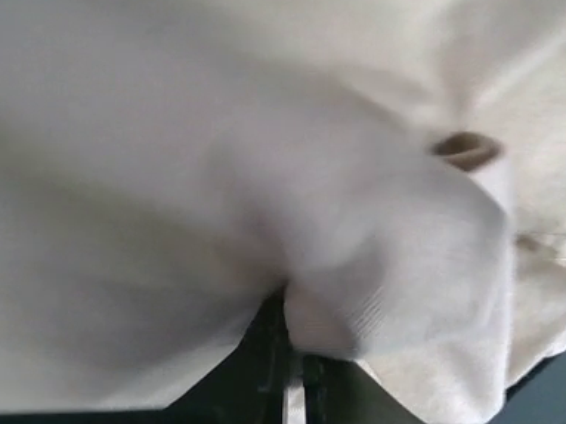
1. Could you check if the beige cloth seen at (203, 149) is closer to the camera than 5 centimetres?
no
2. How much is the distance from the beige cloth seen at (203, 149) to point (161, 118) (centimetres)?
1.1 centimetres
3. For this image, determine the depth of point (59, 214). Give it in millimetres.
137 millimetres
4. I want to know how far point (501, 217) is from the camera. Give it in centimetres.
11.6 centimetres
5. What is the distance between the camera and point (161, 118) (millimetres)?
124 millimetres
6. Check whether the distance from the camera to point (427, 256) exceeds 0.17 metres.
no
